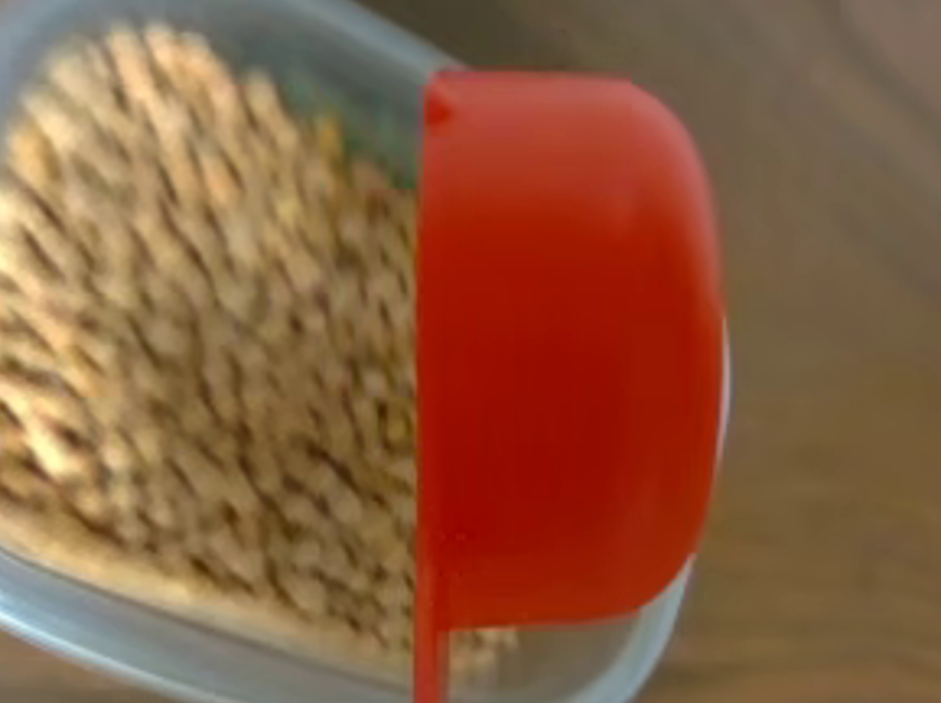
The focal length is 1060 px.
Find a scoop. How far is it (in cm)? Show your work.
Location: (571, 314)
Endpoints: (418, 445), (718, 448)
Size in the image = sqrt((718 - 418)^2 + (448 - 445)^2) = 300 px
Physical size ≈ 2.8 cm
Distance = focal length * physical size / size in the image = 1060 * 2.8 / 300 = 9.9 cm
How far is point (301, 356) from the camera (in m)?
0.208
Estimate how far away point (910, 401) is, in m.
0.376
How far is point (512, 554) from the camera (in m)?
0.097
